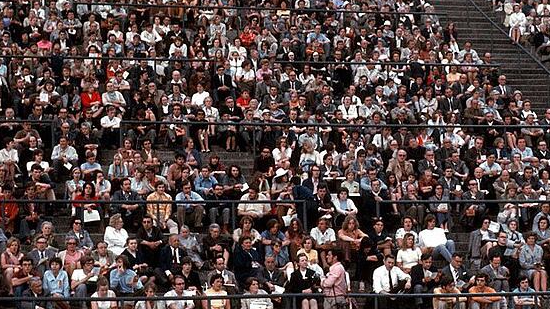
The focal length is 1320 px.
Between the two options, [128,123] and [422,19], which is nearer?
[128,123]

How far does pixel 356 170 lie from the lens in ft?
80.8

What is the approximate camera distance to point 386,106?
28.0 meters

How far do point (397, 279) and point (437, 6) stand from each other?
50.0 feet

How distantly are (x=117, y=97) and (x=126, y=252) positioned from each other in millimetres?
5709

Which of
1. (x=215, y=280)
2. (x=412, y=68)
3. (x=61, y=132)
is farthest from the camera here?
(x=412, y=68)

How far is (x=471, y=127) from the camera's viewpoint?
27.0 metres

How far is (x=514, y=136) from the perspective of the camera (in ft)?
88.9

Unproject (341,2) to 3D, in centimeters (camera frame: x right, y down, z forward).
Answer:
(167, -381, 3317)

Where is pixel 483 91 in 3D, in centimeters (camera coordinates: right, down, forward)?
(452, -137, 2864)

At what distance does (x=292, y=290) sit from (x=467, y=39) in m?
14.4

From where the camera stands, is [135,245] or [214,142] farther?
[214,142]

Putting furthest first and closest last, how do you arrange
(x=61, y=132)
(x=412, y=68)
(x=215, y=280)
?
(x=412, y=68) > (x=61, y=132) > (x=215, y=280)

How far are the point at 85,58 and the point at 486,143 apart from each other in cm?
846

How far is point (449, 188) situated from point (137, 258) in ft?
21.8

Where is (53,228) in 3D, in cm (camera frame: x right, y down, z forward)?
(-374, 125, 2233)

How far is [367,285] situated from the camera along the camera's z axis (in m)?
21.9

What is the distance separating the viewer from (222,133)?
26110mm

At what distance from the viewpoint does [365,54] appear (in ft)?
98.7

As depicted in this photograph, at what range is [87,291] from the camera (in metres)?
20.2

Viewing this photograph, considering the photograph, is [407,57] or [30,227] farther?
[407,57]

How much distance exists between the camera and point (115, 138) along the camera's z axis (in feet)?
83.3

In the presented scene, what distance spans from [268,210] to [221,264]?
2871 millimetres
